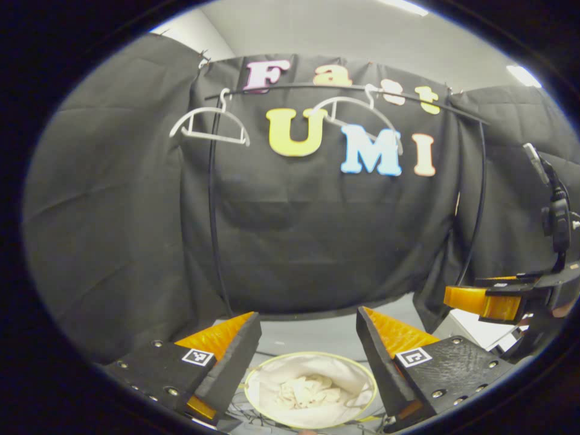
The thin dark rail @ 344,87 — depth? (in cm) approx. 43.3 centimetres
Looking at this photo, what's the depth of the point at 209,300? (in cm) approx. 120.1 centimetres
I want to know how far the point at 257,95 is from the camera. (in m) approx. 0.953 metres
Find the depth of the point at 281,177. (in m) approx. 1.030 metres
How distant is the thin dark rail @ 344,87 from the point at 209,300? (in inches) approx. 60.8 inches
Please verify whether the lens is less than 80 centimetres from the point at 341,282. no
